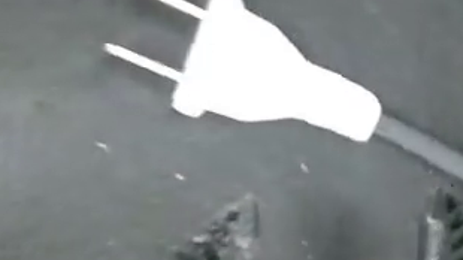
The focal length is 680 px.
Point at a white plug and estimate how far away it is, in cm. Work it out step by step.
Pixel: (244, 72)
Opposite edges: (211, 111), (274, 25)
Span in the image = √((274 − 211)² + (111 − 25)²) = 107 px
True span ≈ 2.2 cm
Depth = focal length × true span / span in the image = 680 × 2.2 / 107 = 14.0 cm
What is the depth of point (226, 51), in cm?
13.6
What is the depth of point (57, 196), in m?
0.14
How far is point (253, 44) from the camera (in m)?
0.14
